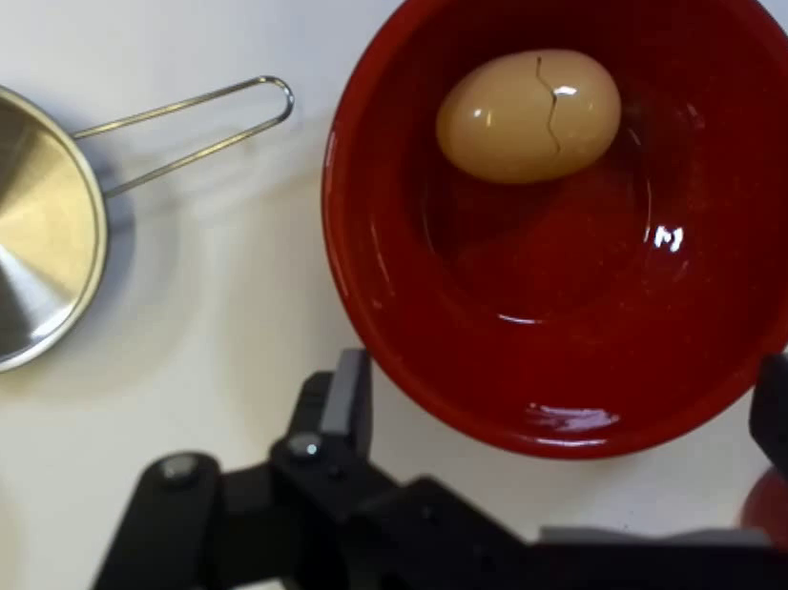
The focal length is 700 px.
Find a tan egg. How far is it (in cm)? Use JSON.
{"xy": [528, 115], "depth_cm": 20.8}
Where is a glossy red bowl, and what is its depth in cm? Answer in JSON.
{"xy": [581, 363], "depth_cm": 24.6}
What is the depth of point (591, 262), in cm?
26.6
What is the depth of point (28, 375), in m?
0.260
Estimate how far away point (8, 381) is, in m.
0.260
